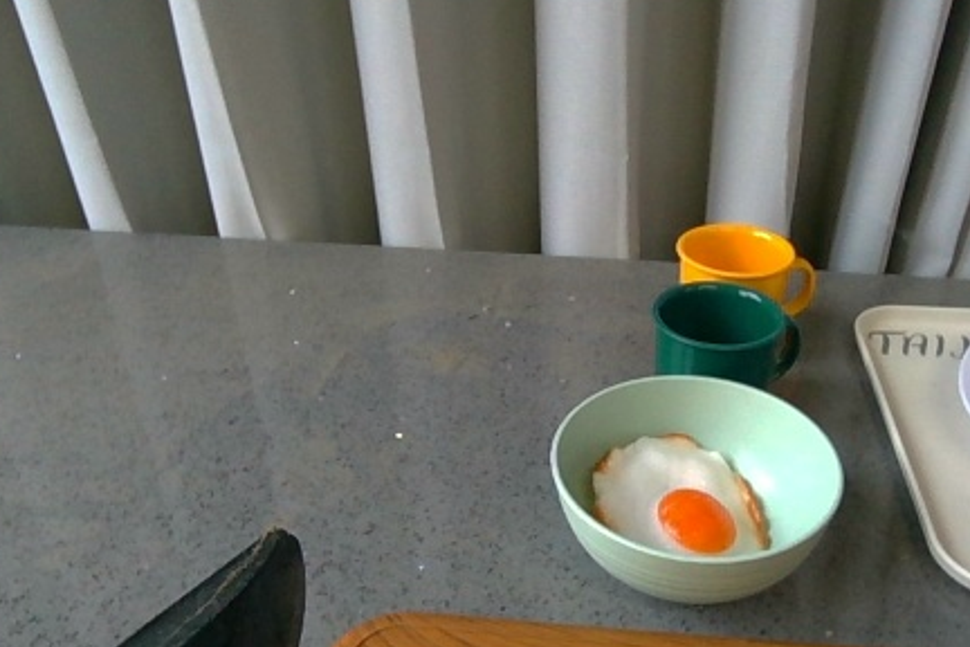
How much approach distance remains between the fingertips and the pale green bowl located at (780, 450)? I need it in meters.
~0.284 m.

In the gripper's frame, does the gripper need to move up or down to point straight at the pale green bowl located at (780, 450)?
Down.

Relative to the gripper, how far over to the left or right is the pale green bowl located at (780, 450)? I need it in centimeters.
Right 9.2 cm.

